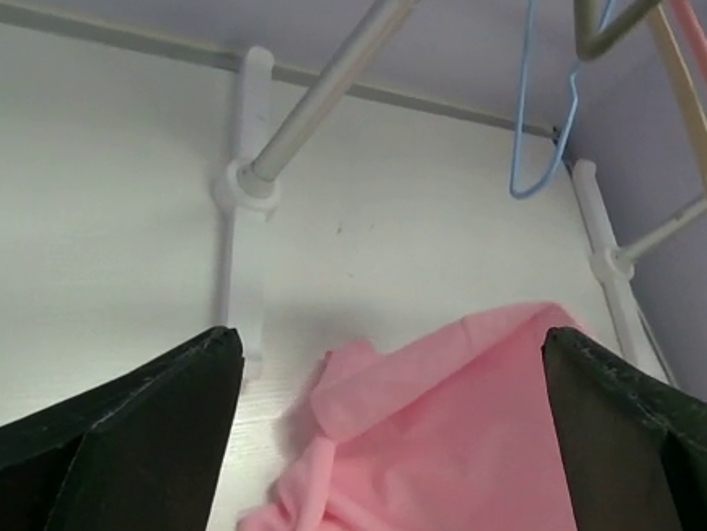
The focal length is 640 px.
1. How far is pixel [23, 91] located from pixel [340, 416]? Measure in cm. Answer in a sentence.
The segment joining pixel [23, 91] and pixel [340, 416] has a length of 36.8 centimeters.
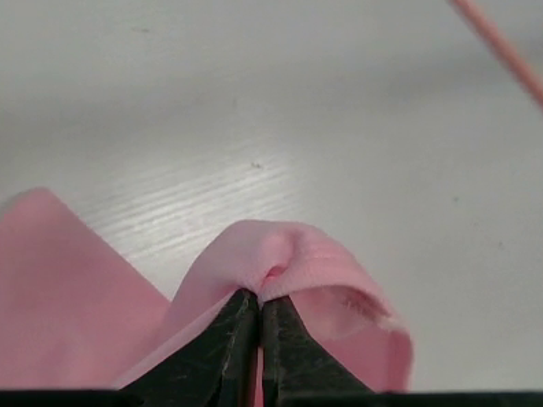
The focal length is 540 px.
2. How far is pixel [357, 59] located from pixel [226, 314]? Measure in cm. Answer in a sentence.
The segment joining pixel [357, 59] and pixel [226, 314] has a length of 29.4 centimeters.
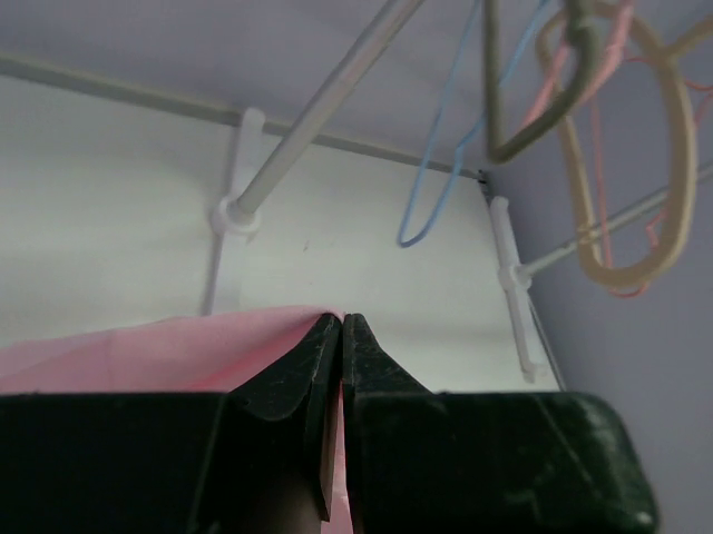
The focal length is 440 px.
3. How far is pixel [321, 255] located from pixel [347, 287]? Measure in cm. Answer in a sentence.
The segment joining pixel [321, 255] and pixel [347, 287] has a length of 5.7 centimeters.
